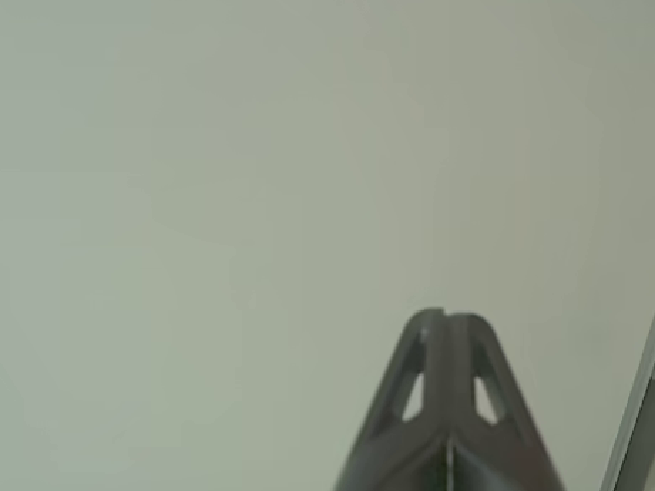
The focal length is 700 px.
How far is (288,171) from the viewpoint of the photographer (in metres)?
0.721

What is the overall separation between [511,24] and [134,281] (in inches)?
17.62

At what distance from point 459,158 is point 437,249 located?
10.1 centimetres

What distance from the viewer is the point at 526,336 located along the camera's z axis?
812mm

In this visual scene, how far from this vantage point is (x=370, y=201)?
736mm

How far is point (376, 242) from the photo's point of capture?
0.756 metres

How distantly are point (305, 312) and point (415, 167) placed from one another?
0.200 metres

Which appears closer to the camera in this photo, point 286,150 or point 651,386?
point 286,150

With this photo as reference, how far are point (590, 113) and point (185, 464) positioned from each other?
610 mm

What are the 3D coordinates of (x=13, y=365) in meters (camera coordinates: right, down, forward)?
(-0.332, 0.129, 0.797)

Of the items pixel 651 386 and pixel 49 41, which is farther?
pixel 651 386

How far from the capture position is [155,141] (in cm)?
70.6

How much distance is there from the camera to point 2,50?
669mm

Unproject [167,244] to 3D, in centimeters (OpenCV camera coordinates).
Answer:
(-15.9, 0.0, 74.8)

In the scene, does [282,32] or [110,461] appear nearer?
[282,32]

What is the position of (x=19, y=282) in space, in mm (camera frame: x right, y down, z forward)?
(-306, 39, 758)

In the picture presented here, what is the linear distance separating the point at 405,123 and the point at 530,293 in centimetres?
24.4

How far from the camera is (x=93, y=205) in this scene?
72.9cm

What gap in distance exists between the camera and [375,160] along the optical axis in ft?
2.357

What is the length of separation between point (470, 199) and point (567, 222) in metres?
0.112

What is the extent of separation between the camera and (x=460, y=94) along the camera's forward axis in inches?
27.24
